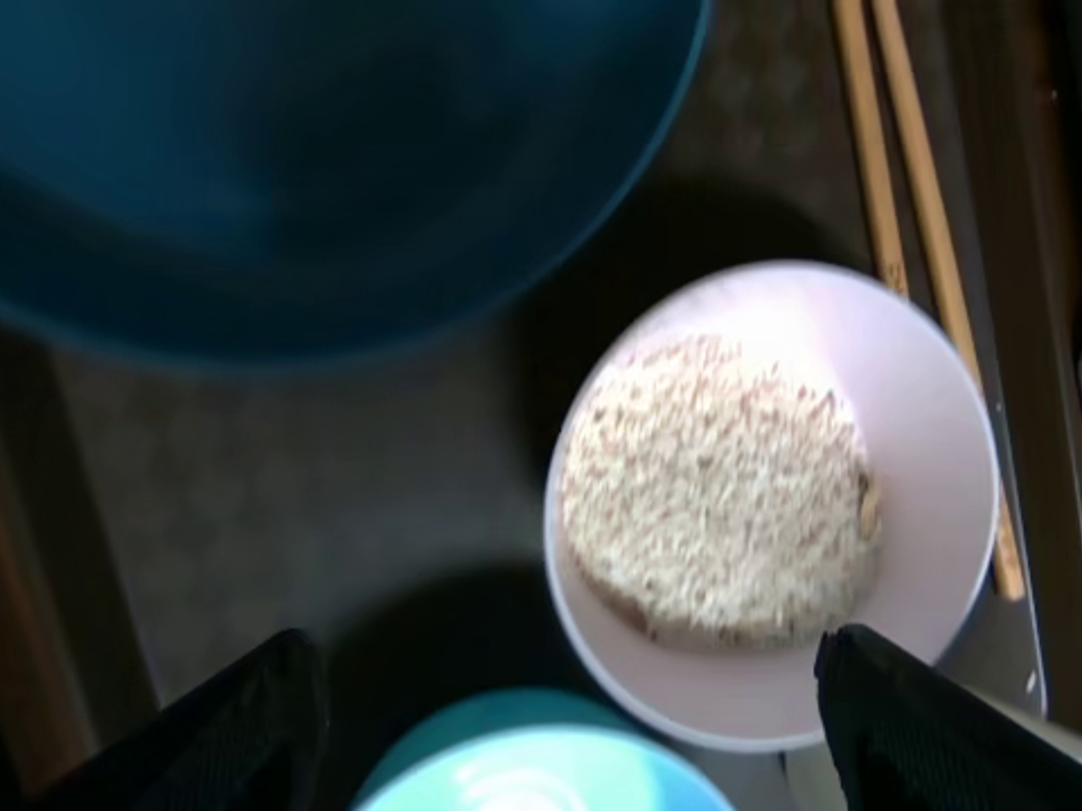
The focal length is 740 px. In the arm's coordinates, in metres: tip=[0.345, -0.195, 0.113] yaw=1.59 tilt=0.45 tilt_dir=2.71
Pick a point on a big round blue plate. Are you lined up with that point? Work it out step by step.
Big round blue plate: at (208, 181)
Spot straight below the gripper: (476, 501)
Error right in the picture ≈ -0.070 m
Error up in the picture ≈ 0.087 m
Picture right, in the arm's axes = (cos(yaw), sin(yaw)) = (cos(1.59), sin(1.59)) = (-0.019, 1.000)
Picture up, in the arm's axes = (-sin(yaw), cos(yaw)) = (-1.000, -0.019)
Move = error right × picture right + error up × picture up = -0.070 × (-0.019, 1.000) + 0.087 × (-1.000, -0.019) = (-0.086, -0.072) m
Target = tip + move = (0.345, -0.195) + (-0.086, -0.072) = (0.259, -0.267) m
Length of the move = √((-0.086)² + (-0.072)²) = 0.112 m
Lined up (within 0.02 m)? 0.112 ≥ 0.02, so no
